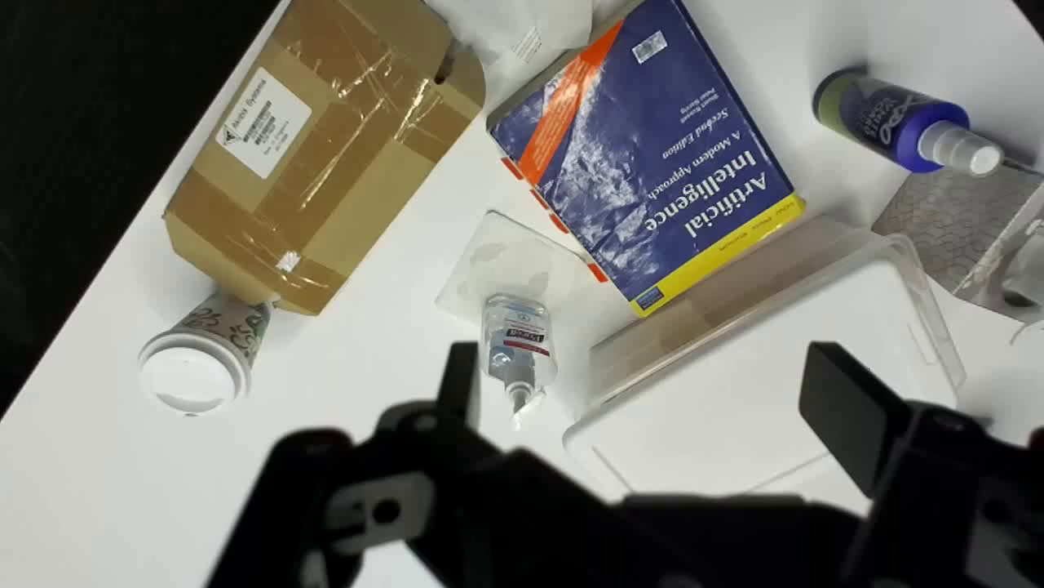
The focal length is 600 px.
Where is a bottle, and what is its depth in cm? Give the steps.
Position in the image: (904, 123)
Endpoints: (897, 162), (919, 93)
Size in pixels = √((919 − 897)² + (162 − 93)²) = 72 px
Physical size ≈ 5.1 cm
Depth = focal length × physical size / size in pixels = 600 × 5.1 / 72 = 42.5 cm
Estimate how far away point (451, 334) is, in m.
0.661
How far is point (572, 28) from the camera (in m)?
0.491
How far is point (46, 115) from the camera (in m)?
1.272
